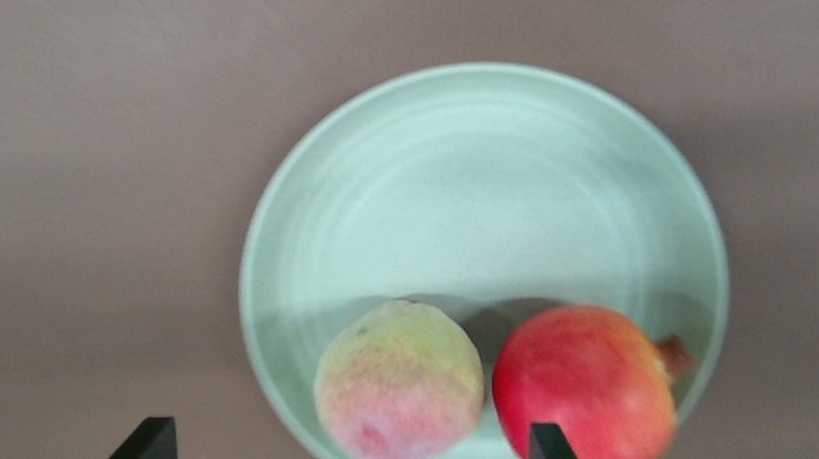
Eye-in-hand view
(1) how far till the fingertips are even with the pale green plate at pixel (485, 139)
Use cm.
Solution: 12.8
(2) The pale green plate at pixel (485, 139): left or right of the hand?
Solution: right
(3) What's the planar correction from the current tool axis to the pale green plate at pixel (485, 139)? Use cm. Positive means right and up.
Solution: (5.3, 8.2)
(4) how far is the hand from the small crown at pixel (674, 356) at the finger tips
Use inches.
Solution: 6.6
